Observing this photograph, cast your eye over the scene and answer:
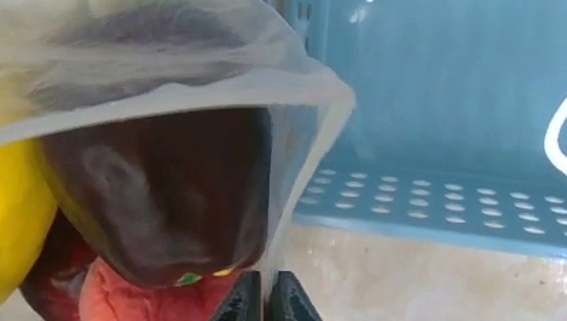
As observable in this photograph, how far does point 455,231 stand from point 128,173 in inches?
4.96

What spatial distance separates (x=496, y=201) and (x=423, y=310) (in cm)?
8.5

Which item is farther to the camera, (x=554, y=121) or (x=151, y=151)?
(x=554, y=121)

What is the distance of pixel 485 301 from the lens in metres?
0.317

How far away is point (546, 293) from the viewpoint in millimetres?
309

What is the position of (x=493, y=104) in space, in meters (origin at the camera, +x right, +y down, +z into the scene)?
(0.101, -0.026, 0.297)

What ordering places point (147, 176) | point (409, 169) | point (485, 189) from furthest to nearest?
point (409, 169), point (485, 189), point (147, 176)

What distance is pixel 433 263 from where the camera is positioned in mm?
320

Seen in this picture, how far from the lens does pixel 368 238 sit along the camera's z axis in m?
0.326

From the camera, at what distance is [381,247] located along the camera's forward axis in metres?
0.325

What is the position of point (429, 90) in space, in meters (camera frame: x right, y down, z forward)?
(0.071, -0.034, 0.303)

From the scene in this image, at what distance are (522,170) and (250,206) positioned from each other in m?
0.177

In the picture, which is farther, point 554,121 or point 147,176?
point 554,121

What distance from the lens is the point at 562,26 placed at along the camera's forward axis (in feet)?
0.933

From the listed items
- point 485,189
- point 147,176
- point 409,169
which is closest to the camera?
point 147,176

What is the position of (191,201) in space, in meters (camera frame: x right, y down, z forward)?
(-0.025, 0.012, 0.170)

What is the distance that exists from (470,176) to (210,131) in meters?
0.175

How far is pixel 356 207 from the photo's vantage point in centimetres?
25.4

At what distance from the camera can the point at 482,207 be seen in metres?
0.261

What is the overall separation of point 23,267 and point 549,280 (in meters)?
0.246

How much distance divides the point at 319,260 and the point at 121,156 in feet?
0.606

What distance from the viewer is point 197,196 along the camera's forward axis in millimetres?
170

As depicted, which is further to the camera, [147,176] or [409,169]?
[409,169]
